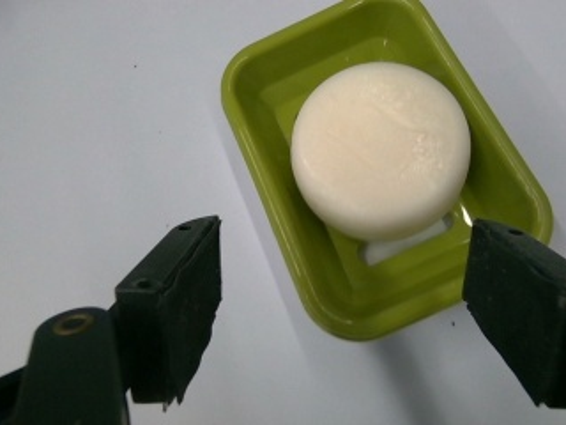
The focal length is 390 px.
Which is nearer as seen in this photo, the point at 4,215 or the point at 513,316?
the point at 513,316

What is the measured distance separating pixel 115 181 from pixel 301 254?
0.119 metres

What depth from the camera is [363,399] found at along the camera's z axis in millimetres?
154

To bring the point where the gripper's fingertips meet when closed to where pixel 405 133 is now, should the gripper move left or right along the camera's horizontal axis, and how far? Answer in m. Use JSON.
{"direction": "right", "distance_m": 0.027}

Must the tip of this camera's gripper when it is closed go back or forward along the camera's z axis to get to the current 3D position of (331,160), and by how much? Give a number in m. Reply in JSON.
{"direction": "forward", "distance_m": 0.021}

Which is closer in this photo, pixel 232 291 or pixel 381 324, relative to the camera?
pixel 381 324

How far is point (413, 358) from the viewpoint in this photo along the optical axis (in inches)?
6.03

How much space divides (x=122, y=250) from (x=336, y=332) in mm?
118

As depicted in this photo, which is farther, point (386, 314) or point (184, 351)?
point (386, 314)

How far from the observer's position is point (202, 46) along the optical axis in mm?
213

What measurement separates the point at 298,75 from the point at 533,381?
149 mm

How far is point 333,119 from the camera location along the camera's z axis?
5.35 inches

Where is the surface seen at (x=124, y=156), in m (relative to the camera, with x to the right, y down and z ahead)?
(-0.083, -0.029, 0.207)

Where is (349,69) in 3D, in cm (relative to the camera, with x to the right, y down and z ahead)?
(2.5, -5.2, 14.0)

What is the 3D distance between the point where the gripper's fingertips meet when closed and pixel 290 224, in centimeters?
3.2

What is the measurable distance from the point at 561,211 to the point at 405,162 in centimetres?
8.1

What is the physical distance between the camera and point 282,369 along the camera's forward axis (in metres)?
0.164

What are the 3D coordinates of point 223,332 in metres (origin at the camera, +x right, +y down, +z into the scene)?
(-0.026, 0.053, 0.173)

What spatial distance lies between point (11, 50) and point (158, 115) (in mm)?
116

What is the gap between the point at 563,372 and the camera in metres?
0.064

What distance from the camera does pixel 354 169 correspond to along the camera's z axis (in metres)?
0.131

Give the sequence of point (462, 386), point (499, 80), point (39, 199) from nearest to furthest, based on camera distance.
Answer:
point (462, 386) < point (499, 80) < point (39, 199)

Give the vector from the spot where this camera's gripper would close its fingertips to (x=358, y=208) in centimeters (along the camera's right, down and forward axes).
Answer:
(1.0, -0.8, 1.7)

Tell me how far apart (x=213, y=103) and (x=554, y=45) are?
6.58 inches

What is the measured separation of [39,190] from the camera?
214 mm

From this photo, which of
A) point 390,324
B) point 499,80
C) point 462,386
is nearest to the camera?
point 390,324

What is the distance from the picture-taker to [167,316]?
0.067 meters
